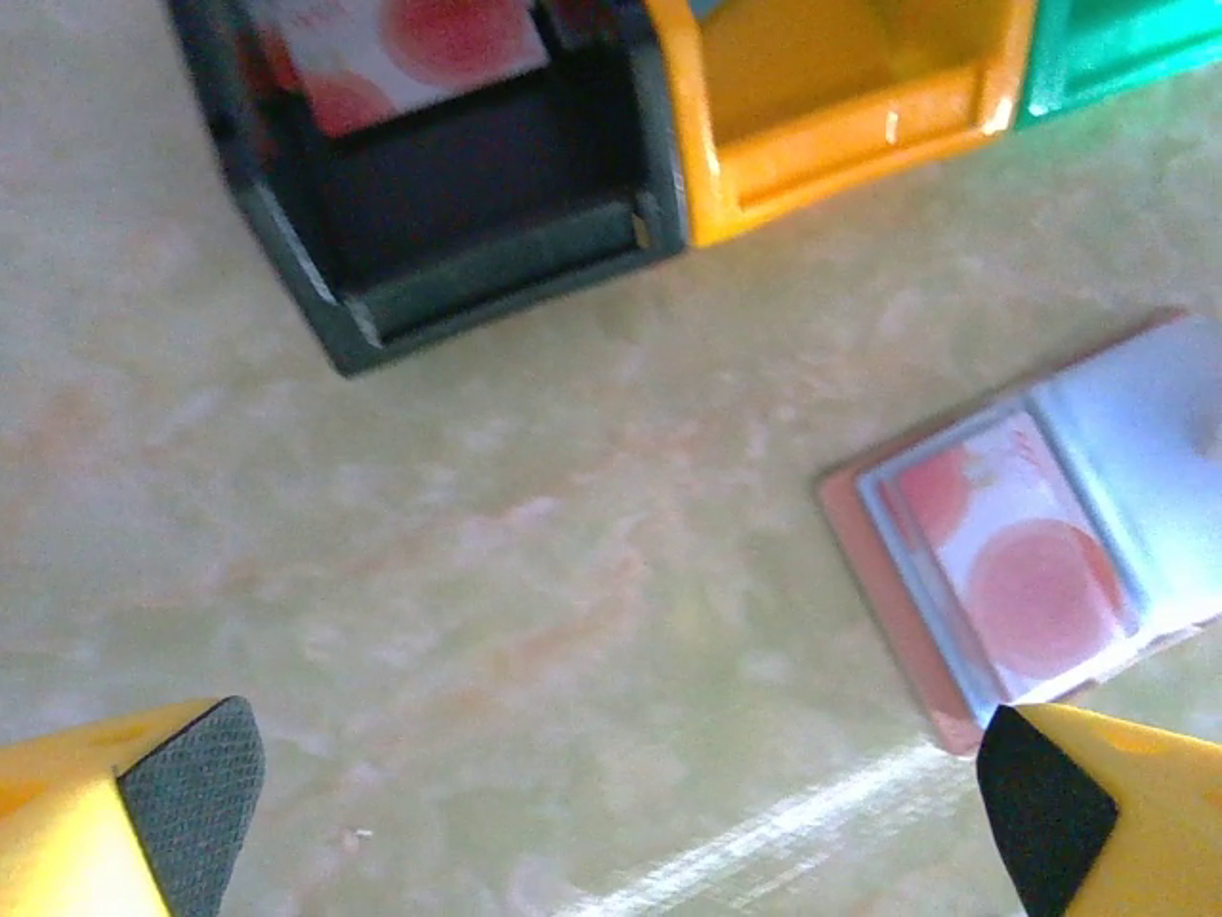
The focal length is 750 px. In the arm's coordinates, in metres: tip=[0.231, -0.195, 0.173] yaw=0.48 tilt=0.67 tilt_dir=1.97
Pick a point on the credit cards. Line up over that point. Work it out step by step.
Credit cards: at (1012, 564)
Spot straight below the gripper: (587, 621)
Gap right in the picture ≈ 0.144 m
Gap up in the picture ≈ 0.022 m
Picture right, in the arm's axes = (cos(yaw), sin(yaw)) = (cos(0.48), sin(0.48)) = (0.887, 0.462)
Picture up, in the arm's axes = (-sin(yaw), cos(yaw)) = (-0.462, 0.887)
Move = gap right * picture right + gap up * picture up = 0.144 * (0.887, 0.462) + 0.022 * (-0.462, 0.887) = (0.118, 0.086) m
Goal = tip + move = (0.231, -0.195) + (0.118, 0.086) = (0.349, -0.109) m
Length of the move = sqrt(0.118^2 + 0.086^2) = 0.146 m
Lined up before the move (within 0.02 m)? 0.146 >= 0.02, so no
